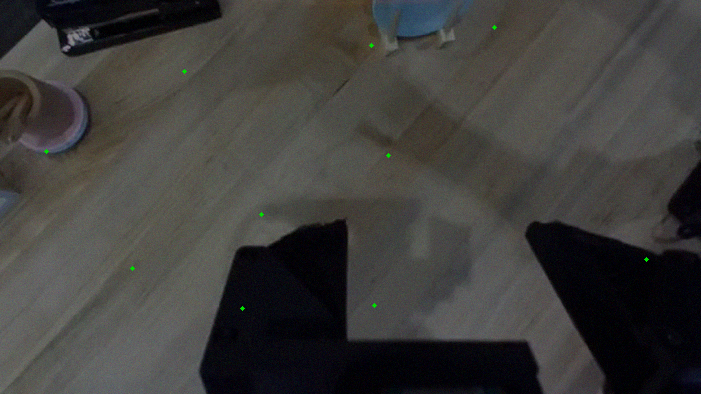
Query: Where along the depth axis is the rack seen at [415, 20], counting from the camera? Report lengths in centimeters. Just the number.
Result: 44.6
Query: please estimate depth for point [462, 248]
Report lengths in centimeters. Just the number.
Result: 45.3
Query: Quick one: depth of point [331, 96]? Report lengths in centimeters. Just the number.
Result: 46.9
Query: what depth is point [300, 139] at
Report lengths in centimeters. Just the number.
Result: 46.1
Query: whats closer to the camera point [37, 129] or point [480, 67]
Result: point [37, 129]
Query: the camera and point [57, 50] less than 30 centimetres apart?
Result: No
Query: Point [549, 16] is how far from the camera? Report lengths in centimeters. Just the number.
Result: 48.9
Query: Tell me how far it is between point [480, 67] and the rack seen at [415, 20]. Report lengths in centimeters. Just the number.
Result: 9.9
